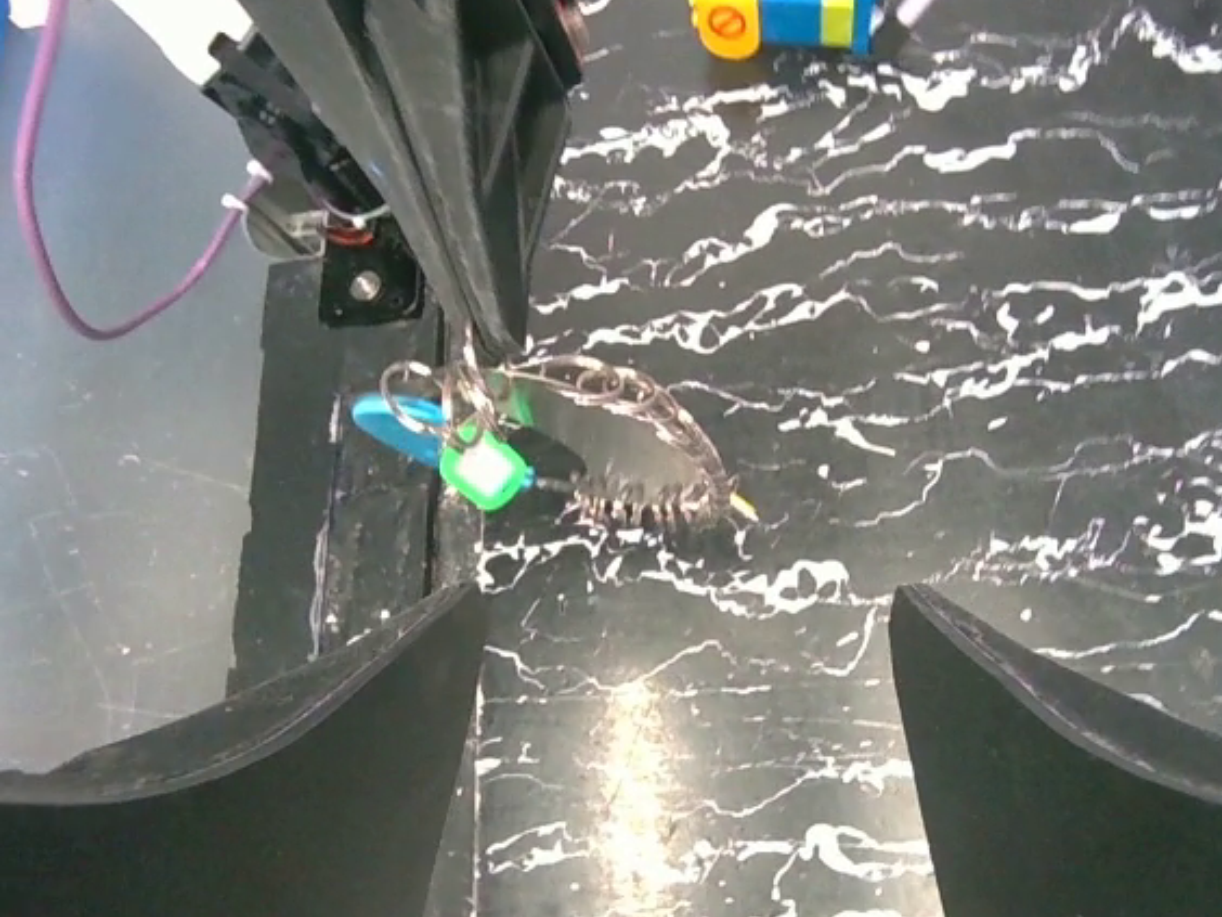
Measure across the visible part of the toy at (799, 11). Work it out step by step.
Physical size ~ 11.1 cm
Edges: (692, 11), (874, 11)
Size in pixels = 874 - 692 = 182 px
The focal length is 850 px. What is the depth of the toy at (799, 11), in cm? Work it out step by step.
Depth = focal length * physical size / size in pixels = 850 * 11.1 / 182 = 51.8 cm
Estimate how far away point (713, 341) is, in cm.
49.8
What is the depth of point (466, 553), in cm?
49.2
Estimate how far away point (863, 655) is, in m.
0.43
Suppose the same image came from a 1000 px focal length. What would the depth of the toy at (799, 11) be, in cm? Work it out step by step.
Depth = focal length * physical size / size in pixels = 1000 * 11.1 / 182 = 61.0 cm
